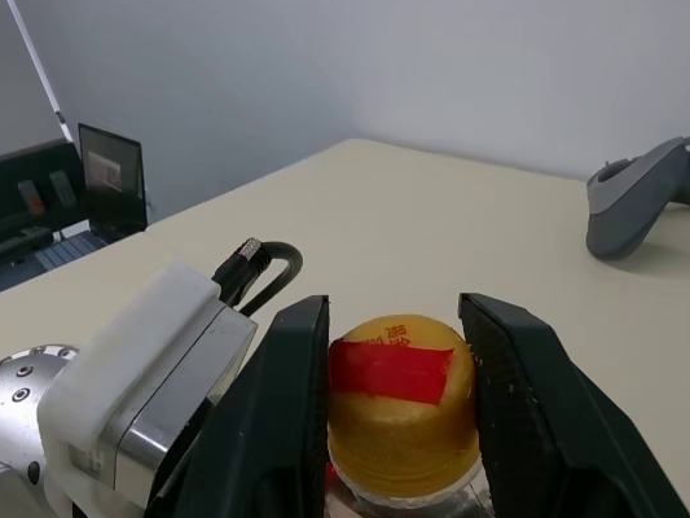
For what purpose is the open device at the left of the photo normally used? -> Portable computing tasks.
The surface at (x=638, y=271) vs the yellow cap at (x=399, y=405): is the first one nearer the camera? Reply YES or NO. -> NO.
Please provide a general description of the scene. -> A robotic gripper with dark fingers holds an item with a yellow top above or beside a pale table. A laptop is visible on the left, and a dark grey object rests on the table at the right. A plain, light-coloured wall forms the background.
Which object has the greater depth, the surface at (x=299, y=365) or the surface at (x=92, y=462)? -> The surface at (x=92, y=462).
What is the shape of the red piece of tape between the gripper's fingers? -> Roughly rectangular.
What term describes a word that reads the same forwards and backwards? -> Such a word is called a palindrome.
Could you estimate how far the surface at (x=398, y=356) is from the camera? Give it in cm. -> 8.7 cm.
